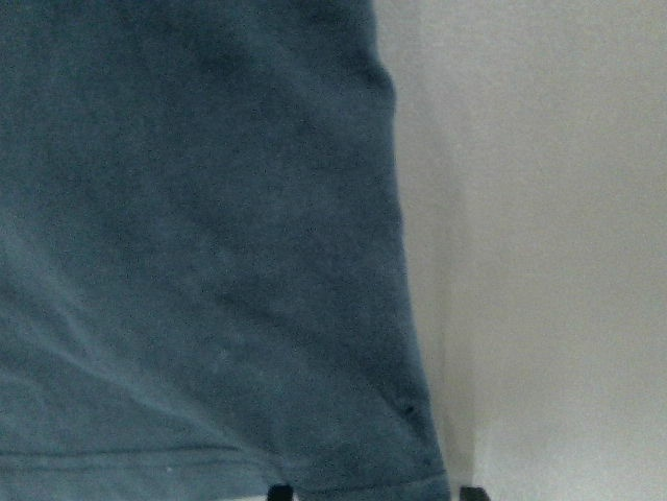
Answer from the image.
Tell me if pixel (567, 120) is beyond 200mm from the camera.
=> Nope
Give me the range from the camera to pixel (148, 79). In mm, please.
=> Close to 130mm.
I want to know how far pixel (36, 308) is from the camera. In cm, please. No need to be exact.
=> Estimated at 15cm.
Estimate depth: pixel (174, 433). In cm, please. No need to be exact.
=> The camera is 16cm from pixel (174, 433).
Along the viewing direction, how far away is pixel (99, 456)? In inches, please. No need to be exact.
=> Approximately 6in.
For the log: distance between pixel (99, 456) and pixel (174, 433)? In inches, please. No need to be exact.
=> Around 1in.
